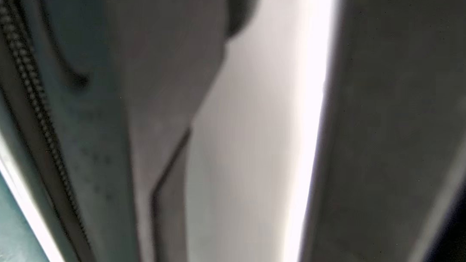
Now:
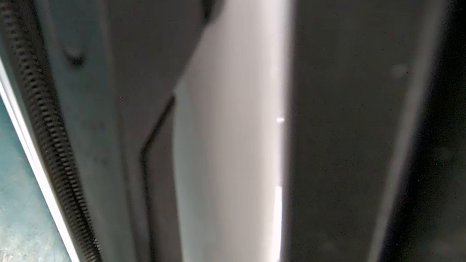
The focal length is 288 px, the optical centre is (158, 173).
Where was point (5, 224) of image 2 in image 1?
out of view
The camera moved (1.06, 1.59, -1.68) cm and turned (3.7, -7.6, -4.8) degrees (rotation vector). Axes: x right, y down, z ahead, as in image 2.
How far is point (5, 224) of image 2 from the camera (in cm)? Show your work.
In image 1: out of view, so can't triangulate
Estimated depth ~ 20.1 cm
